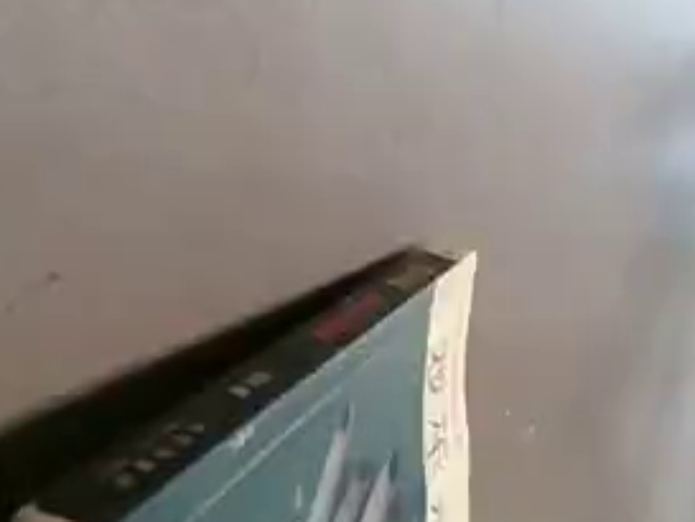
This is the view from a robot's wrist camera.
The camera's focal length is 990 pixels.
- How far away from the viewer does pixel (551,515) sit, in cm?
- Approx. 51.0 cm
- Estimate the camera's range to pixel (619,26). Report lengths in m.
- Approx. 0.572 m
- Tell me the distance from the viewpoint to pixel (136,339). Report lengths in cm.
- Approx. 17.7 cm
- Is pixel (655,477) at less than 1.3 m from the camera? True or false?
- True
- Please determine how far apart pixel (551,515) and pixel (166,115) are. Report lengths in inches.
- Approx. 15.3 in
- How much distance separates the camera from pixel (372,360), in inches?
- Approx. 8.3 in
